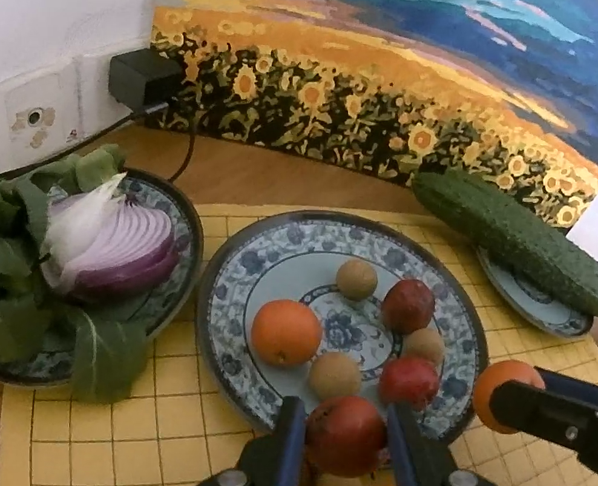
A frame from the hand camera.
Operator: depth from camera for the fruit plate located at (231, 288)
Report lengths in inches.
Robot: It's roughly 8.3 inches from the lens.
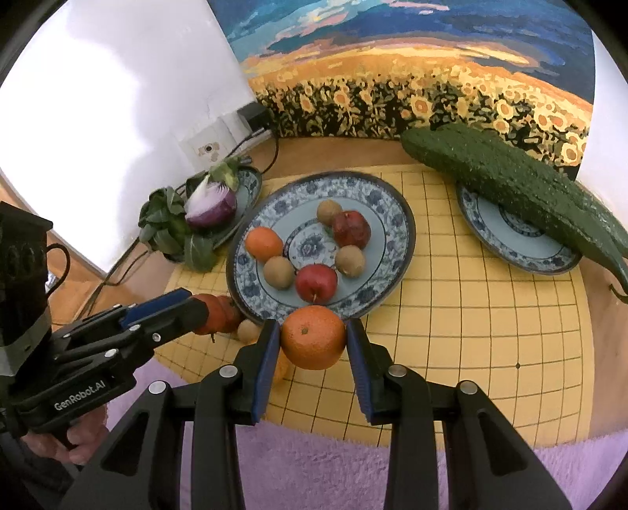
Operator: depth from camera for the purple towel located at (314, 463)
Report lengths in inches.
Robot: It's roughly 4.7 inches from the lens.
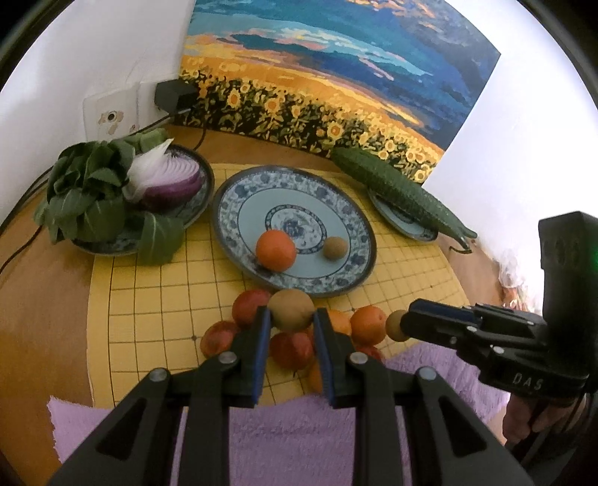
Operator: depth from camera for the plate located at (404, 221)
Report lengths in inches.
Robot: It's roughly 12.8 inches from the lens.
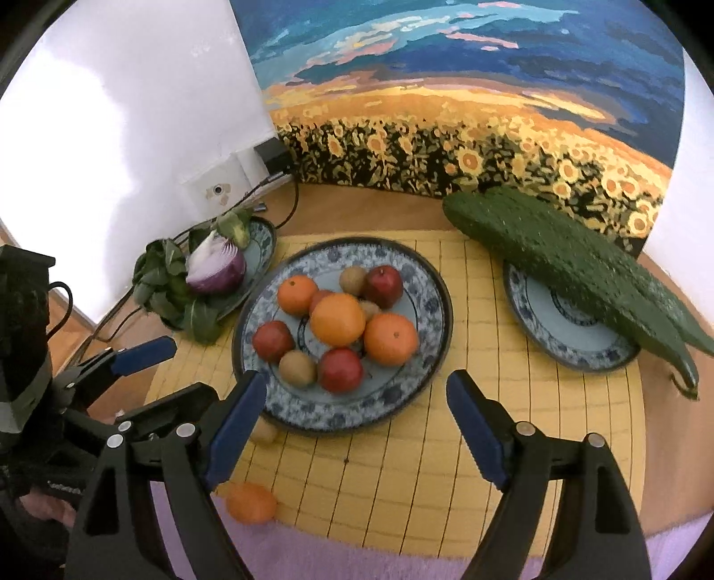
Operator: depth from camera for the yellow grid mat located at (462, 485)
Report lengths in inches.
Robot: It's roughly 5.2 inches from the lens.
